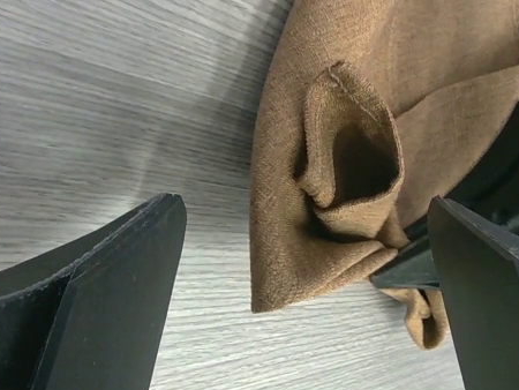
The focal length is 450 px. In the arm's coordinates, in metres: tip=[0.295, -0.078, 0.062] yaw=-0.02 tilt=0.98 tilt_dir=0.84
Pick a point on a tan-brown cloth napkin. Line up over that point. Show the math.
Tan-brown cloth napkin: pixel (411, 49)
Going straight down, the gripper lands at: (220, 177)
Error right in the image: about 0.123 m
Error up in the image: about 0.052 m
Image right, in the arm's axes = (cos(yaw), sin(yaw)) = (cos(-0.02), sin(-0.02)) = (1.000, -0.020)
Image up, in the arm's axes = (-sin(yaw), cos(yaw)) = (0.020, 1.000)
Move = error right * image right + error up * image up = 0.123 * (1.000, -0.020) + 0.052 * (0.020, 1.000) = (0.124, 0.050) m
Target = tip + move = (0.295, -0.078) + (0.124, 0.050) = (0.419, -0.028) m
Distance to move = sqrt(0.124^2 + 0.050^2) = 0.134 m
Lined up before the move (within 0.02 m)? 0.134 >= 0.02, so no
